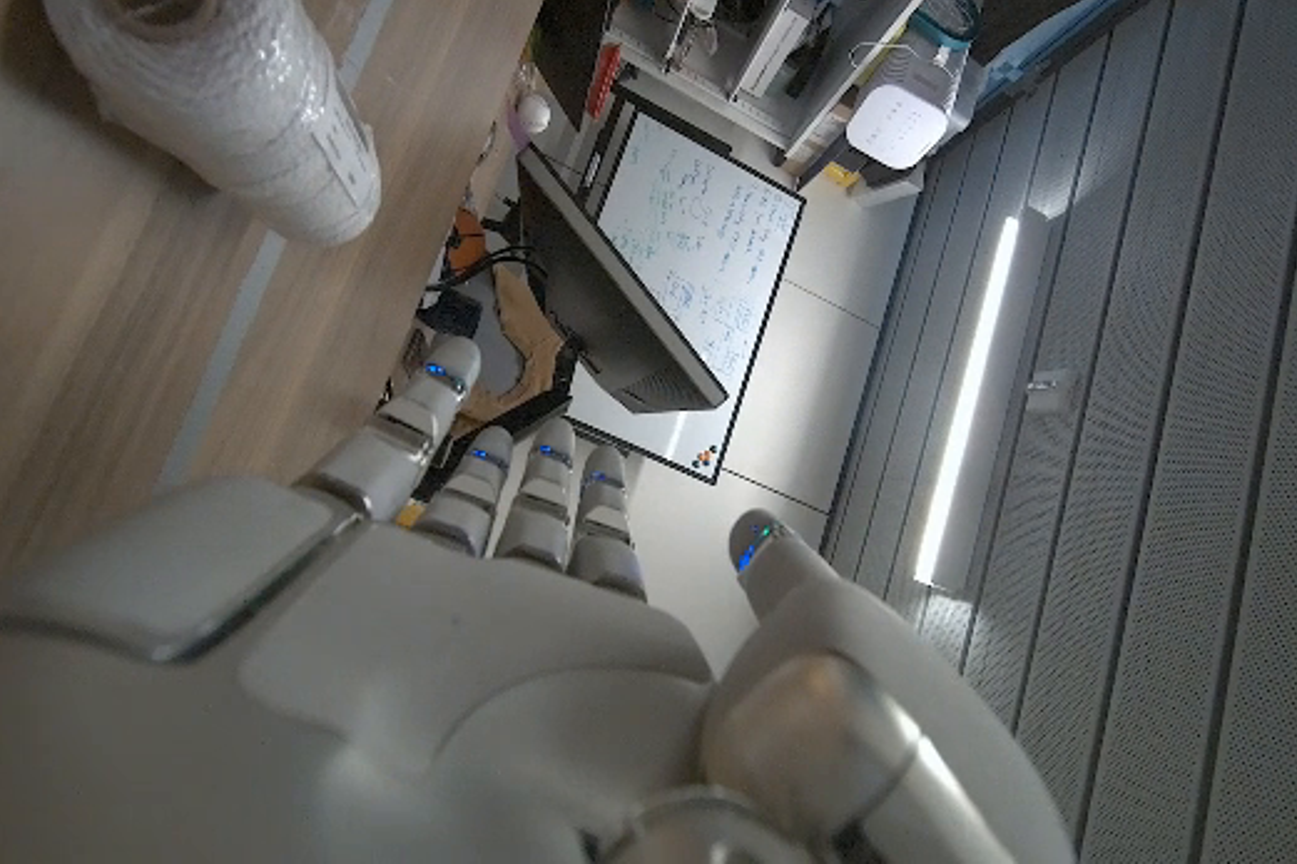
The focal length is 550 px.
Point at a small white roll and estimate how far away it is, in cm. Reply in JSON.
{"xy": [192, 43], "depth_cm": 12.3}
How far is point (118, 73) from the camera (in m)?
0.121
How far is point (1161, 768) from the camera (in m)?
1.125
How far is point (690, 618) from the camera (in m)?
2.351
